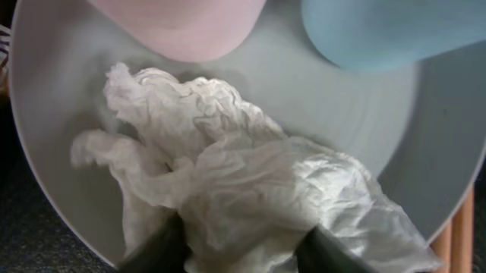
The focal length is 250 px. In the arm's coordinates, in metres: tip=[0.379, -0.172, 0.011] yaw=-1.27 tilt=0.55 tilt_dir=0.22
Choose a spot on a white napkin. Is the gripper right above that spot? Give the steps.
White napkin: at (255, 185)
Spot straight below the gripper: (241, 224)
Offset right in the image: about 0.004 m
Offset up in the image: about 0.017 m
Image right, in the arm's axes = (cos(yaw), sin(yaw)) = (cos(-1.27), sin(-1.27)) = (0.296, -0.955)
Image up, in the arm's axes = (-sin(yaw), cos(yaw)) = (0.955, 0.296)
Move = offset right * image right + offset up * image up = 0.004 * (0.296, -0.955) + 0.017 * (0.955, 0.296) = (0.017, 0.001) m
Target = tip + move = (0.379, -0.172) + (0.017, 0.001) = (0.396, -0.171) m
Distance to move = sqrt(0.017^2 + 0.001^2) = 0.017 m
Lined up (within 0.02 m)? 0.017 < 0.02, so yes
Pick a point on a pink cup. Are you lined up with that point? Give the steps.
Pink cup: at (191, 29)
Spot straight below the gripper: (241, 224)
Offset right in the image: about -0.017 m
Offset up in the image: about 0.065 m
Image right, in the arm's axes = (cos(yaw), sin(yaw)) = (cos(-1.27), sin(-1.27)) = (0.296, -0.955)
Image up, in the arm's axes = (-sin(yaw), cos(yaw)) = (0.955, 0.296)
Move = offset right * image right + offset up * image up = -0.017 * (0.296, -0.955) + 0.065 * (0.955, 0.296) = (0.057, 0.035) m
Target = tip + move = (0.379, -0.172) + (0.057, 0.035) = (0.436, -0.137) m
Distance to move = sqrt(0.057^2 + 0.035^2) = 0.067 m
Lined up (within 0.02 m)? 0.067 >= 0.02, so no
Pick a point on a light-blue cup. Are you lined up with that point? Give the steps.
Light-blue cup: at (372, 35)
Spot straight below the gripper: (241, 224)
Offset right in the image: about 0.042 m
Offset up in the image: about 0.067 m
Image right, in the arm's axes = (cos(yaw), sin(yaw)) = (cos(-1.27), sin(-1.27)) = (0.296, -0.955)
Image up, in the arm's axes = (-sin(yaw), cos(yaw)) = (0.955, 0.296)
Move = offset right * image right + offset up * image up = 0.042 * (0.296, -0.955) + 0.067 * (0.955, 0.296) = (0.076, -0.020) m
Target = tip + move = (0.379, -0.172) + (0.076, -0.020) = (0.455, -0.192) m
Distance to move = sqrt(0.076^2 + (-0.020)^2) = 0.079 m
Lined up (within 0.02 m)? 0.079 >= 0.02, so no
